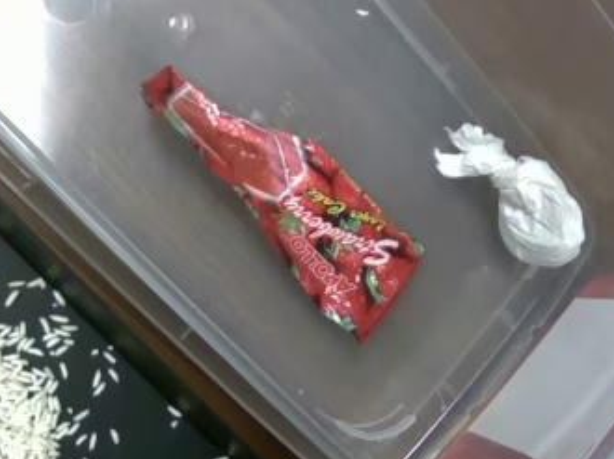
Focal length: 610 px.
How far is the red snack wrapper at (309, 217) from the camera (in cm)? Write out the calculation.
Actual size: about 13.5 cm
Opposite edges: (160, 70), (393, 300)
Apparent size = sqrt((393 - 160)^2 + (300 - 70)^2) = 327 px
Depth = focal length * actual size / apparent size = 610 * 13.5 / 327 = 25.2 cm
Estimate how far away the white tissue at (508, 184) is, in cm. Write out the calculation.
Actual size: about 7.9 cm
Opposite edges: (459, 128), (573, 258)
Apparent size = sqrt((573 - 459)^2 + (258 - 128)^2) = 173 px
Depth = focal length * actual size / apparent size = 610 * 7.9 / 173 = 27.9 cm
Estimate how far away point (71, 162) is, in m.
0.242
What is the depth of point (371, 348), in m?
0.276
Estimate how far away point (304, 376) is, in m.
0.266
